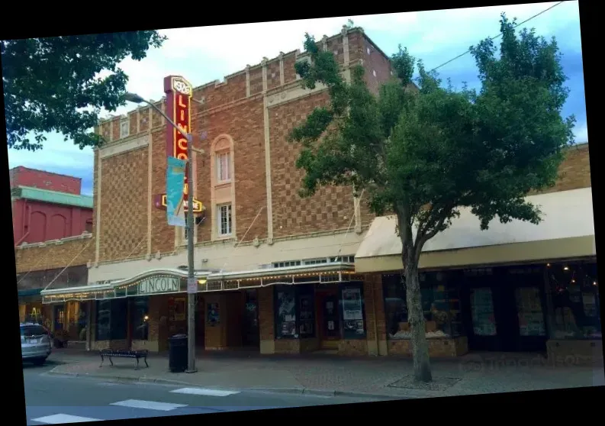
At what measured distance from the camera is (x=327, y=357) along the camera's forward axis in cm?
1705

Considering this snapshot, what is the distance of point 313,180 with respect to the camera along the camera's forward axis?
13102 mm

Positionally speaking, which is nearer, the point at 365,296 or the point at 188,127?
the point at 365,296

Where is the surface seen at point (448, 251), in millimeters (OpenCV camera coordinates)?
(3877, 1025, 14367)

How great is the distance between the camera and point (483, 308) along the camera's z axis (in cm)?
1608

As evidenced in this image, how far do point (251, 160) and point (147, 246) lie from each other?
6.33 m

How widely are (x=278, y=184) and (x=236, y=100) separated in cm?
406

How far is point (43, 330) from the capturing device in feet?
66.2

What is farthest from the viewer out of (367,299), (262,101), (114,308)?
(114,308)

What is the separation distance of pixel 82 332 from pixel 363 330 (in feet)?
49.8

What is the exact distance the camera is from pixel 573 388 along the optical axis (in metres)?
10.4

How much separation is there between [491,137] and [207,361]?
11646 millimetres

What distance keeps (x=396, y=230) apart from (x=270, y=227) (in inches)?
254

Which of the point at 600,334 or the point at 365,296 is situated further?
the point at 365,296

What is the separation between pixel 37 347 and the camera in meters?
19.8

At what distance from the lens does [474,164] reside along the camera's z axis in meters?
11.7

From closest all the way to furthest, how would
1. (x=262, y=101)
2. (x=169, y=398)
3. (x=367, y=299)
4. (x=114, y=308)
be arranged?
(x=169, y=398) → (x=367, y=299) → (x=262, y=101) → (x=114, y=308)

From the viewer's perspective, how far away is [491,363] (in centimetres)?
1397

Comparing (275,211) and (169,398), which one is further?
(275,211)

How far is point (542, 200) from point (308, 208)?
24.6ft

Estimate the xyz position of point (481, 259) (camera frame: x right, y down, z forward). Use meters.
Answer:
(4.60, 1.20, 13.85)

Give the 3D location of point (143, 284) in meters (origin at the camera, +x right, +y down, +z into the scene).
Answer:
(-5.83, 2.61, 19.75)

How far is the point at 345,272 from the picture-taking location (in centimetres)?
1627
